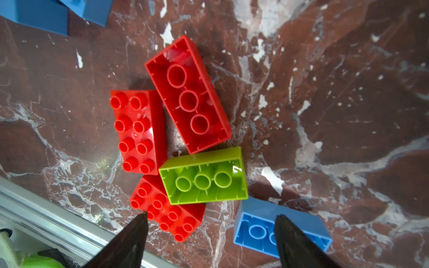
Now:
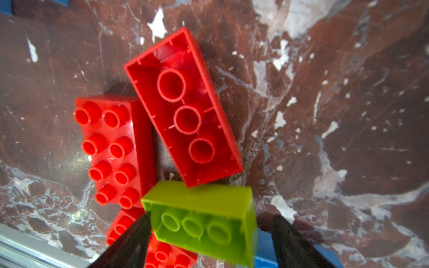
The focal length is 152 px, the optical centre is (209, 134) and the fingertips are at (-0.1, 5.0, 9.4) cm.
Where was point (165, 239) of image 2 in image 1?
[179, 201]
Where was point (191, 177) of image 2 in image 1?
[193, 145]
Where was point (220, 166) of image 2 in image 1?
[214, 136]
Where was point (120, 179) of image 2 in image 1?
[141, 150]
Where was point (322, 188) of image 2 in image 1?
[303, 159]
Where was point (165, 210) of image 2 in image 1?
[178, 175]
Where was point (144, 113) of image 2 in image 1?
[158, 98]
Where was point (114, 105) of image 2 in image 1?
[137, 93]
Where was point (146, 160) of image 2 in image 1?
[159, 138]
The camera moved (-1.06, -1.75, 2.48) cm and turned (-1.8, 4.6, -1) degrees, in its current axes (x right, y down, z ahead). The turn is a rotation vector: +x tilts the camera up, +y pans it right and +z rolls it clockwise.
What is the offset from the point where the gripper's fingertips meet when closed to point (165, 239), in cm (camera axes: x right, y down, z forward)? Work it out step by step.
In image 1: (179, 201)
Lens distortion: small
Without the rotation = (179, 201) rotated by (1.8, -4.6, 1) degrees = (165, 196)
Shift in y = 196 - 239 = -43 px
Pixels from centre = 196 - 134 = 62 px
Depth = (focal length * move down - pixels from centre * move ahead) / shift = (152 * (-1.75) - 62 * 2.48) / (-43) = (-266 - 153.76) / (-43) = -419.76 / (-43) = 9.8 cm
Right of the camera: about -2.8 cm
Down from the camera: about 6.3 cm
Offset = (right, down, depth) - fingertips = (-2.8, 6.3, 9.8) - (-0.1, 5.0, 9.4) = (-2.7, 1.3, 0.4) cm
Between the fingers? maybe
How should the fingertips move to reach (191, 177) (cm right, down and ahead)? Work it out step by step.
In image 1: (193, 145)
Lens distortion: small
Without the rotation = (193, 145) rotated by (1.8, -4.6, 1) degrees = (180, 140)
Shift in y = 140 - 177 = -37 px
Pixels from centre = 140 - 134 = 6 px
Depth = (focal length * move down - pixels from centre * move ahead) / shift = (152 * (-1.75) - 6 * 2.48) / (-37) = (-266 - 14.88) / (-37) = -280.88 / (-37) = 7.6 cm
Right of the camera = (x - centre x) * depth / focal length = (191 - 209) * 7.6 / 152 = -0.9 cm
Down from the camera = (y - centre y) * depth / focal length = (177 - 134) * 7.6 / 152 = 2.1 cm
Offset = (right, down, depth) - fingertips = (-0.9, 2.1, 7.6) - (-0.1, 5.0, 9.4) = (-0.8, -2.9, -1.8) cm
Between the fingers? no
